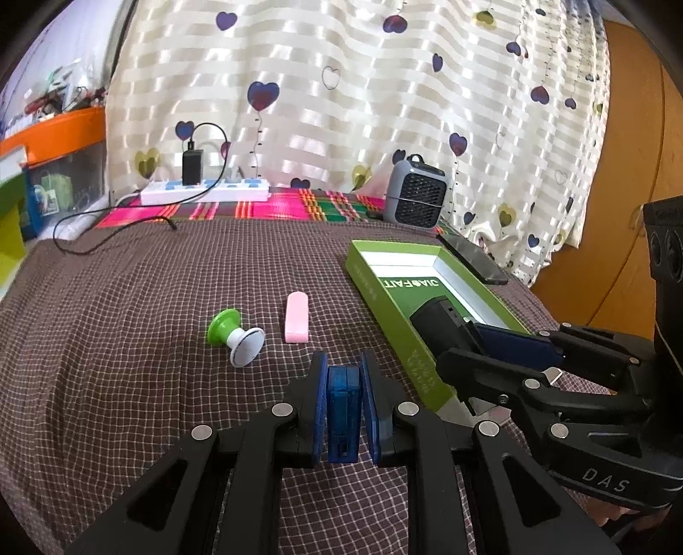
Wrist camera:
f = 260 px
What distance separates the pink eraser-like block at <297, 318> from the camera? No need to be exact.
205 mm.
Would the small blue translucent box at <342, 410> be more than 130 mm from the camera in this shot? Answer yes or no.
No.
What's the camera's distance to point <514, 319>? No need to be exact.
248 mm.
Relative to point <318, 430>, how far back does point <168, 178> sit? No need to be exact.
388 mm.
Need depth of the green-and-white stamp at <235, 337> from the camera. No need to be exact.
171 mm.
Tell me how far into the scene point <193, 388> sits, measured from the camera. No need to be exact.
156 mm.
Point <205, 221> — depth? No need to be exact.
350 mm.
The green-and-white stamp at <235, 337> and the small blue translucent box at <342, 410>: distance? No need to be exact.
103 mm.
